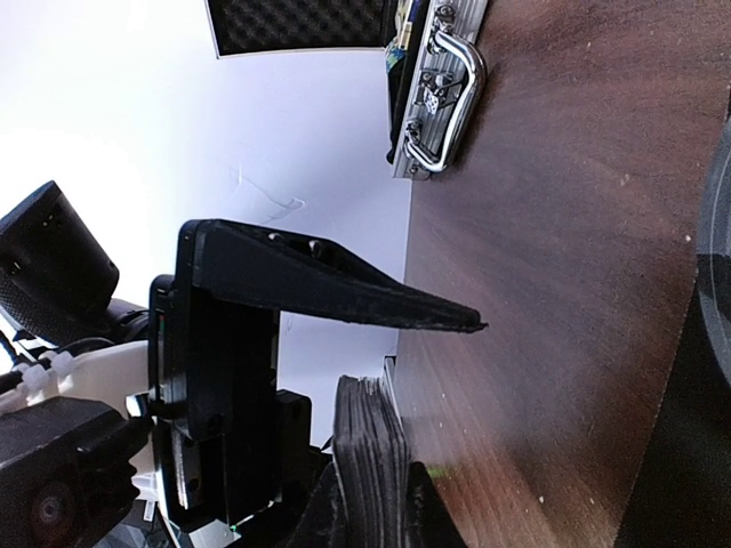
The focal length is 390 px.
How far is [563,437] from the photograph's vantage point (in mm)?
112

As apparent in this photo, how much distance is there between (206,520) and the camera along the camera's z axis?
121 mm

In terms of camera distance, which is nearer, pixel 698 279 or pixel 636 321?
pixel 698 279

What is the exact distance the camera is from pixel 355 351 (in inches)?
21.60

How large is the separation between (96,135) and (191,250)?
19.39 inches

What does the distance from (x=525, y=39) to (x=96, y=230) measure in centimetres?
57.6

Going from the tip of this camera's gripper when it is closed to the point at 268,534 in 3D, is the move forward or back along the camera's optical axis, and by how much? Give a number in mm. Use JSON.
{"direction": "forward", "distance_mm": 32}

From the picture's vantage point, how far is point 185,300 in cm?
10.4

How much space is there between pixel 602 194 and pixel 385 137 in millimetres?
386

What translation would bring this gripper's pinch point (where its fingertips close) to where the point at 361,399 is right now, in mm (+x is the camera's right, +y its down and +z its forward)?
(-4, -19, 11)

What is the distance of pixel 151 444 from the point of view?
0.374 feet

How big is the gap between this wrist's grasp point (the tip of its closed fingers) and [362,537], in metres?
0.033

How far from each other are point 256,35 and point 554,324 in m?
0.439

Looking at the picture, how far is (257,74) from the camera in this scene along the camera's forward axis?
0.419 meters

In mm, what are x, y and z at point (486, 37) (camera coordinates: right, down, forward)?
(66, -134, 188)

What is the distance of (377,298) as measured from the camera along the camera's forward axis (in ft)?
0.319

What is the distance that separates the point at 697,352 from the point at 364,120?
1.455 ft

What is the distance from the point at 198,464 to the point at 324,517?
8.3 cm

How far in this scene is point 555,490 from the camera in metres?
0.110

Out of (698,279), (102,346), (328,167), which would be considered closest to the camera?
(698,279)

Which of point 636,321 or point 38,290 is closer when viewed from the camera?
point 636,321

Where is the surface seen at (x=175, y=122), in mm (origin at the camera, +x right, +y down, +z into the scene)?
(-253, -191, 431)

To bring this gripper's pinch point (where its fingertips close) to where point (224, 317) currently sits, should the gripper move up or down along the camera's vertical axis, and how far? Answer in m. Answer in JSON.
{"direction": "up", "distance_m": 0.040}

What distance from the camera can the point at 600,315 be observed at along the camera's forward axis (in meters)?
0.101

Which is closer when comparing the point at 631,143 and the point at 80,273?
the point at 631,143

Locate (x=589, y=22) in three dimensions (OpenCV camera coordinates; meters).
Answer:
(0.072, -0.082, 0.096)

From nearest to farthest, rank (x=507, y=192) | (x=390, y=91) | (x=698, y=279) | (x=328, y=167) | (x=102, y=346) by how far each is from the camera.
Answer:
(x=698, y=279) < (x=102, y=346) < (x=507, y=192) < (x=390, y=91) < (x=328, y=167)
